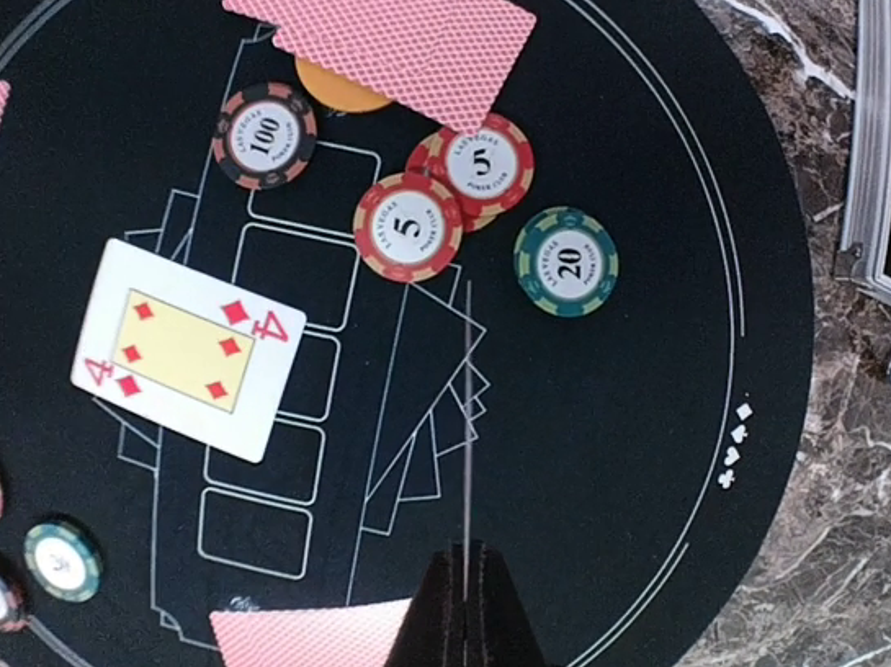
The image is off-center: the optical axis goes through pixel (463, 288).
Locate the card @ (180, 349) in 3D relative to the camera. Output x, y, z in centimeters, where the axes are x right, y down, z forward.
(-10.8, 2.3, 19.7)

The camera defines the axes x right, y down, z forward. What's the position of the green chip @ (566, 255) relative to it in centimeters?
(3.9, -1.3, 21.0)

